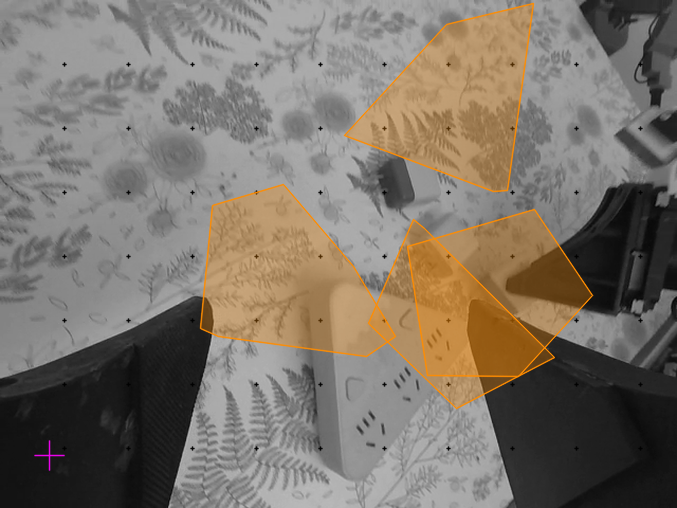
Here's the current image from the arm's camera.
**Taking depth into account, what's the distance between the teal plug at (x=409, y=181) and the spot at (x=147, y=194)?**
The distance is about 210 mm.

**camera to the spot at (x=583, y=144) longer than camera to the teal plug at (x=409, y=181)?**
yep

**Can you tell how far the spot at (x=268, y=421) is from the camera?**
291 mm from the camera.

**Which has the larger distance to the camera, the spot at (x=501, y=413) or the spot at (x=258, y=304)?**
Probably the spot at (x=258, y=304).

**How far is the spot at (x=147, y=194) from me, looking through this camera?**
Somewhere near 299 mm.

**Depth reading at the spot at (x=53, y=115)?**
Around 288 mm.

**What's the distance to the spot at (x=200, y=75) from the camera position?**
Maybe 338 mm.

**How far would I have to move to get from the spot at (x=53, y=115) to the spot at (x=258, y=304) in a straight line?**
I'd say 196 mm.

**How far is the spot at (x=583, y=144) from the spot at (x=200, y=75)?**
About 457 mm apart.

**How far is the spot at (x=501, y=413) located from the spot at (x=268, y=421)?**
212 mm

